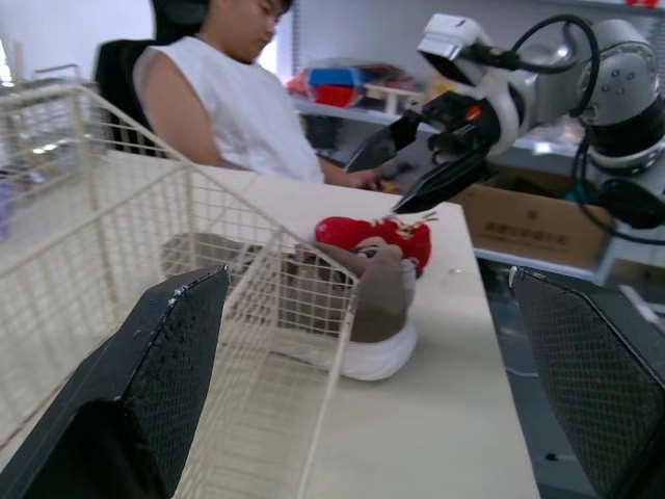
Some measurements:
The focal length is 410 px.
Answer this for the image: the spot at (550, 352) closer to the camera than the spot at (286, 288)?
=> yes
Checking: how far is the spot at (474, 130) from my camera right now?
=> 12.7 inches
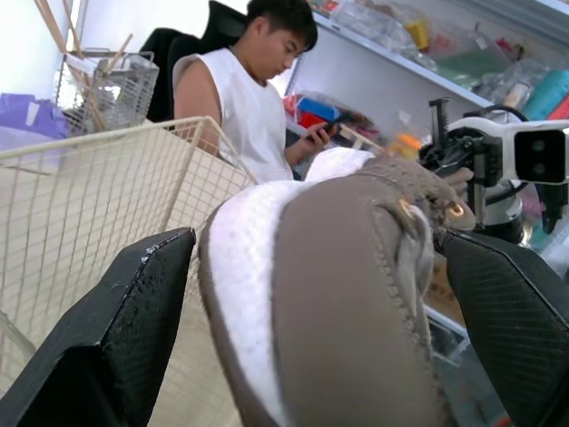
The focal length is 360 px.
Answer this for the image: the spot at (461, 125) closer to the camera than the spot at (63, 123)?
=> yes
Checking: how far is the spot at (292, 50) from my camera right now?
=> 41.3 inches
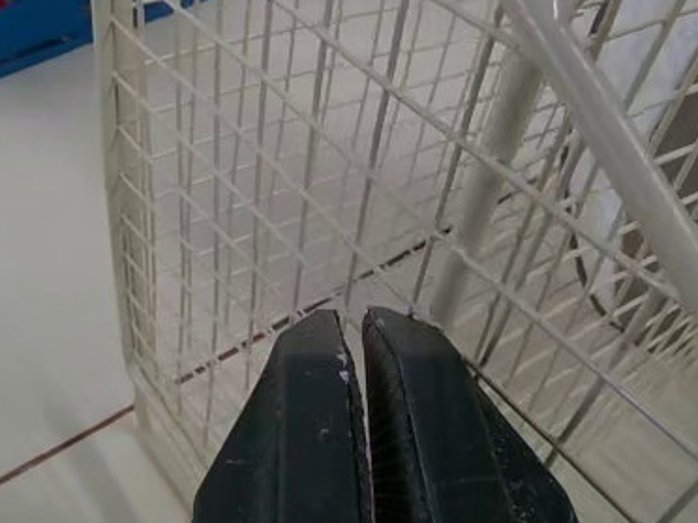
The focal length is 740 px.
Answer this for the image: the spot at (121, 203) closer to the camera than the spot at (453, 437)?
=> no
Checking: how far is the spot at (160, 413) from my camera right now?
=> 9.0 inches
